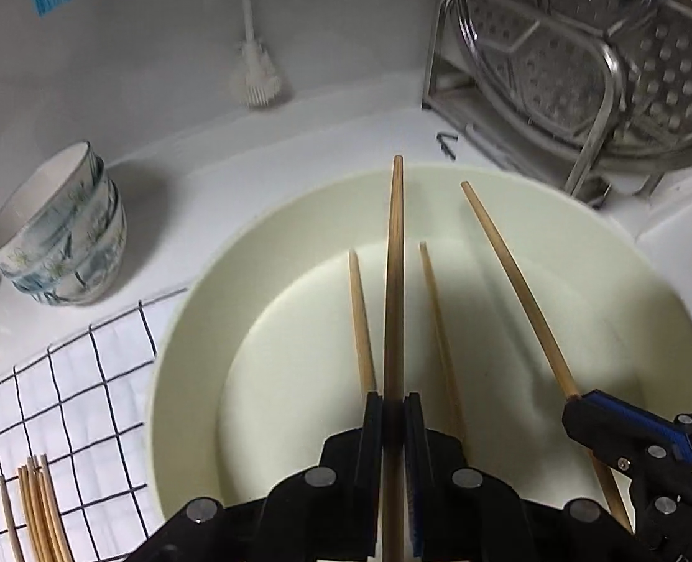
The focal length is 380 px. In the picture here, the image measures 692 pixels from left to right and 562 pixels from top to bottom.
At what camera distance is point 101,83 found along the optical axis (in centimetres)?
25.0

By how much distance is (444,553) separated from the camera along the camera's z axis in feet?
0.20

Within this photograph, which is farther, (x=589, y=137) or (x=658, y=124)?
(x=589, y=137)

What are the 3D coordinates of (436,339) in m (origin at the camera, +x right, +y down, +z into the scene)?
(0.053, 0.034, 0.216)

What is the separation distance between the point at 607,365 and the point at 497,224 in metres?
0.12

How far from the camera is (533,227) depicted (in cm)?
23.1

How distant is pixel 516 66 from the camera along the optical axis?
27.4 centimetres

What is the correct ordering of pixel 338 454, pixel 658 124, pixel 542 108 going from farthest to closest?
pixel 542 108, pixel 658 124, pixel 338 454

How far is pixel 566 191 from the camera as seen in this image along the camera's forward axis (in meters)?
0.27

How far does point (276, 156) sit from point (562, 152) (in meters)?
0.26

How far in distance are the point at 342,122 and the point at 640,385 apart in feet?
1.23

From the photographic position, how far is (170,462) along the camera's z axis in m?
0.14

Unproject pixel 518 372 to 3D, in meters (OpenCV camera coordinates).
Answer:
(0.100, 0.053, 0.201)

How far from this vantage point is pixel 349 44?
0.33 m

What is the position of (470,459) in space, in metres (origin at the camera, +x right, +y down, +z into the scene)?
(0.064, 0.093, 0.175)

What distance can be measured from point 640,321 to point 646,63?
0.18 metres

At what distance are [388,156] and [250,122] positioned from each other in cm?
14.2

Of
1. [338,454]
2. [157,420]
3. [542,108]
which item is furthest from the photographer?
[542,108]

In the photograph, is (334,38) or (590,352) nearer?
(590,352)

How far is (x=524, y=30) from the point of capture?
246 mm

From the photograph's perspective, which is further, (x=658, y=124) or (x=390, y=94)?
(x=390, y=94)

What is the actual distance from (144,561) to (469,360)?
19.3 cm

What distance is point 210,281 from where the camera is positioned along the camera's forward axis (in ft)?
0.60
